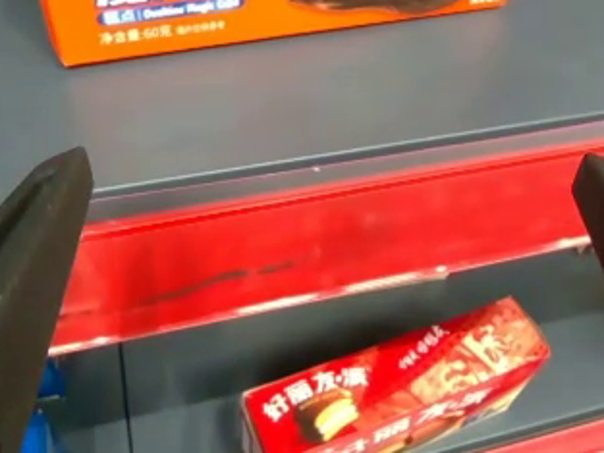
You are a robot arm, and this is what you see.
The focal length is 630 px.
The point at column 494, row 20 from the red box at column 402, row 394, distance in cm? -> 30.7 cm
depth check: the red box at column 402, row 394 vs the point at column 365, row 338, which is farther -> the point at column 365, row 338
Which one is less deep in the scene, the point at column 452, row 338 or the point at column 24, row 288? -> the point at column 24, row 288
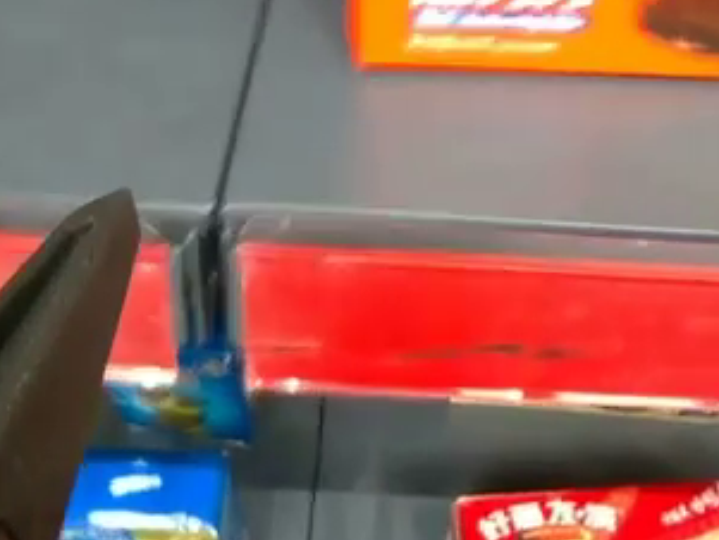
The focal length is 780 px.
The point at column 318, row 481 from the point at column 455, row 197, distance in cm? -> 41.8 cm
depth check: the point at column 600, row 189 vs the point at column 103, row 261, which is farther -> the point at column 600, row 189
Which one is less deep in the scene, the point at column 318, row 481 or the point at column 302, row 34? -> the point at column 302, row 34
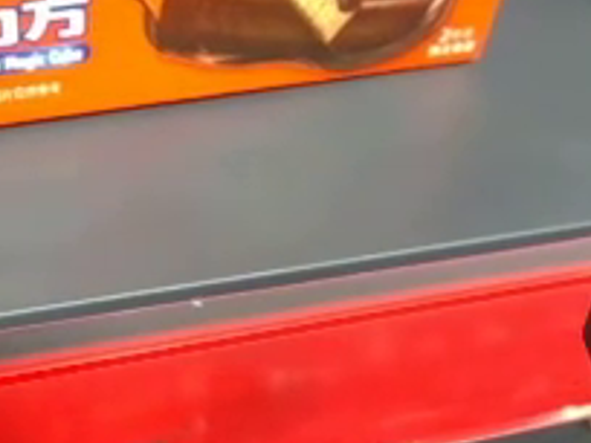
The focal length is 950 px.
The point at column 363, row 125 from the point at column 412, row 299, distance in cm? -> 5.4 cm
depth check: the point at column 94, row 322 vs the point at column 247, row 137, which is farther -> the point at column 247, row 137
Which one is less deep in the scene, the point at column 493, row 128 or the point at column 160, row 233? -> the point at column 160, row 233
